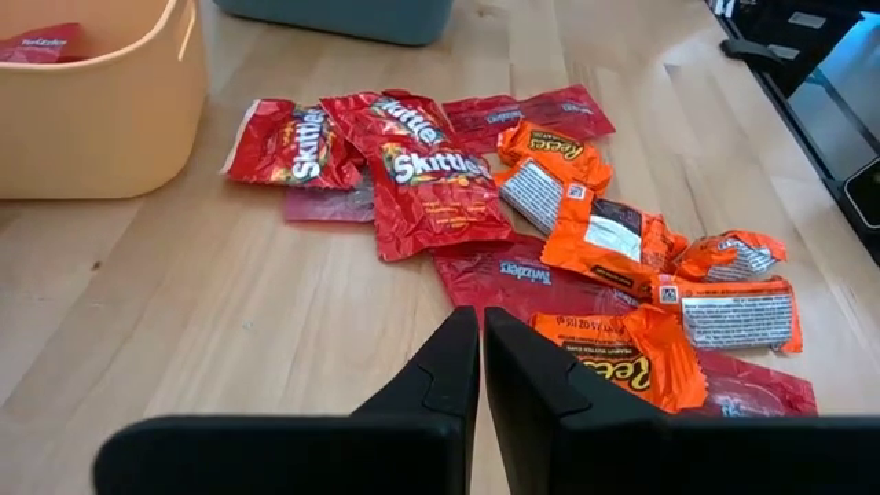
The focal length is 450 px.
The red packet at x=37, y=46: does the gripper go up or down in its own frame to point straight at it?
up
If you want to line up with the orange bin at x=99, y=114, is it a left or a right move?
left
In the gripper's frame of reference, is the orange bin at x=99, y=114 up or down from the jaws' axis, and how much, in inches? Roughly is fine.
2 in up
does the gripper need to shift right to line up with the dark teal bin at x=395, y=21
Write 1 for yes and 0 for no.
0
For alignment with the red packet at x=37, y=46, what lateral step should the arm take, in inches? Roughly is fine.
9 in left
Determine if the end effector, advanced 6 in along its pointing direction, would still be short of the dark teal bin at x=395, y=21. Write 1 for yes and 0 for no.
1
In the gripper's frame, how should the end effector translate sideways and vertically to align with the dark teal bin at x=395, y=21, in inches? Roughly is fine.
2 in left and 4 in up
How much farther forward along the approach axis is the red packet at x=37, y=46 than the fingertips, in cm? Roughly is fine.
17 cm
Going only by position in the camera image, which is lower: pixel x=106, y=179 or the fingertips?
the fingertips
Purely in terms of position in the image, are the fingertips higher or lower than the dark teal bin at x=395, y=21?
lower
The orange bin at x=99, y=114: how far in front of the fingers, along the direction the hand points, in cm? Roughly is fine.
8 cm
